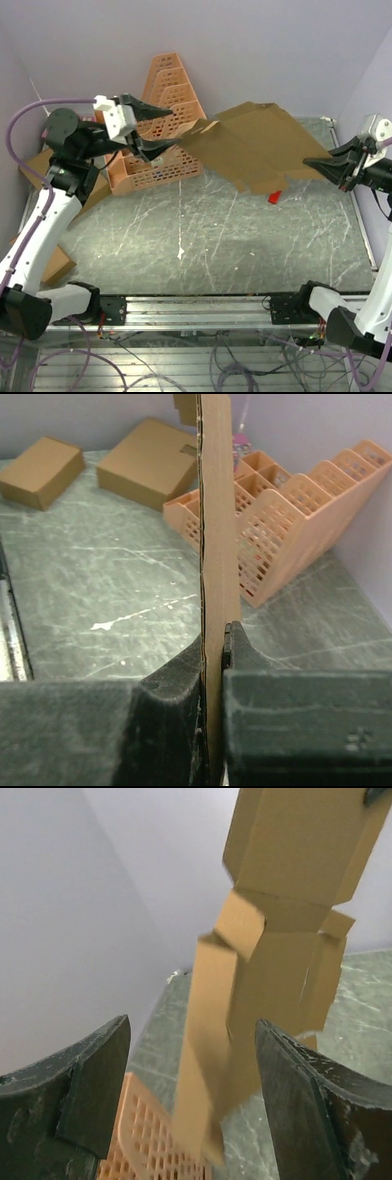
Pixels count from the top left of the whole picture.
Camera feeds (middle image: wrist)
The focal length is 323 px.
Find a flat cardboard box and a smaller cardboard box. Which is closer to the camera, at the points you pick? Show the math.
Flat cardboard box: at (146, 463), depth ≈ 78.0 cm
Smaller cardboard box: at (40, 469), depth ≈ 70.2 cm
Compare the depths: 70.2 < 78.0
Answer: smaller cardboard box
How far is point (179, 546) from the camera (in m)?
0.742
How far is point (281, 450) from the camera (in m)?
0.936
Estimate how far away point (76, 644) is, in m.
0.566
